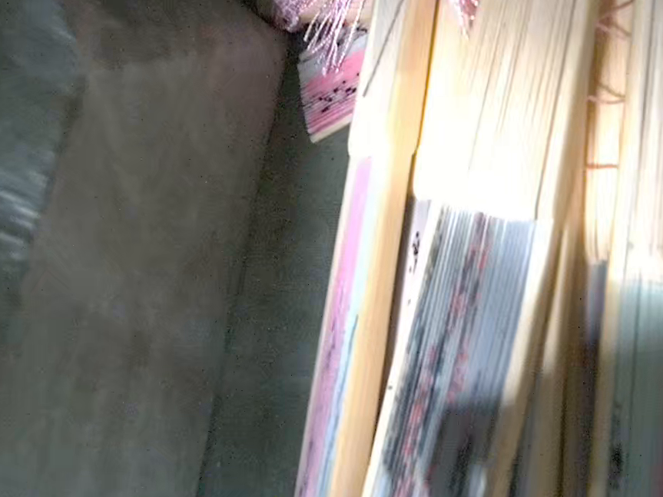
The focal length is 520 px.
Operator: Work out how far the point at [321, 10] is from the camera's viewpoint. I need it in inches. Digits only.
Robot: 7.6
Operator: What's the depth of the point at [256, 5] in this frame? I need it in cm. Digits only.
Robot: 21.0
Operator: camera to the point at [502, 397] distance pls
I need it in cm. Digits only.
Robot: 9.6
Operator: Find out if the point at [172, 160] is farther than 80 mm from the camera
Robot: Yes.
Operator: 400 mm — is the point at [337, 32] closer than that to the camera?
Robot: Yes.
